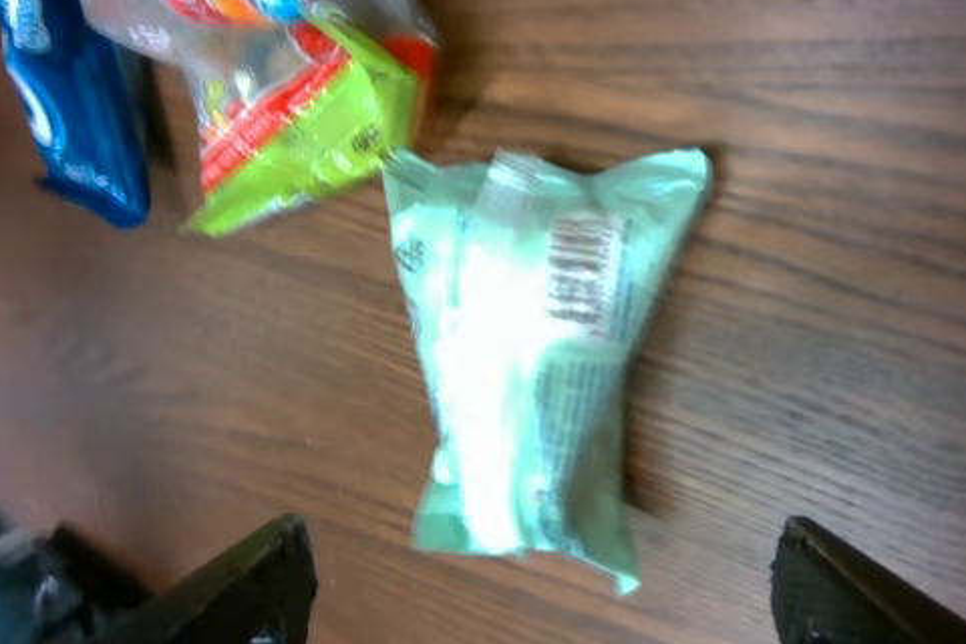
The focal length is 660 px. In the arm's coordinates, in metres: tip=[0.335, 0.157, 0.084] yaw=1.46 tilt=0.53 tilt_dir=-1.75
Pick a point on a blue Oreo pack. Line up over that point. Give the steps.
Blue Oreo pack: pixel (69, 69)
Going straight down, the gripper lands at: (724, 325)
Gap right in the picture ≈ -0.238 m
Gap up in the picture ≈ 0.059 m
Picture right, in the arm's axes = (cos(yaw), sin(yaw)) = (cos(1.46), sin(1.46)) = (0.111, 0.994)
Picture up, in the arm's axes = (-sin(yaw), cos(yaw)) = (-0.994, 0.111)
Move = gap right · picture right + gap up · picture up = -0.238 · (0.111, 0.994) + 0.059 · (-0.994, 0.111) = (-0.085, -0.230) m
Target = tip + move = (0.335, 0.157) + (-0.085, -0.230) = (0.250, -0.073) m
Length of the move = √((-0.085)² + (-0.230)²) = 0.245 m
Lined up before moving (within 0.02 m)? 0.245 ≥ 0.02, so no
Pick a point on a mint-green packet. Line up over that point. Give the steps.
Mint-green packet: pixel (534, 244)
Going straight down, the gripper lands at: (724, 325)
Gap right in the picture ≈ -0.038 m
Gap up in the picture ≈ 0.025 m
Picture right, in the arm's axes = (cos(yaw), sin(yaw)) = (cos(1.46), sin(1.46)) = (0.111, 0.994)
Picture up, in the arm's axes = (-sin(yaw), cos(yaw)) = (-0.994, 0.111)
Move = gap right · picture right + gap up · picture up = -0.038 · (0.111, 0.994) + 0.025 · (-0.994, 0.111) = (-0.029, -0.035) m
Target = tip + move = (0.335, 0.157) + (-0.029, -0.035) = (0.306, 0.122) m
Length of the move = √((-0.029)² + (-0.035)²) = 0.045 m
Lined up before moving (within 0.02 m)? 0.045 ≥ 0.02, so no
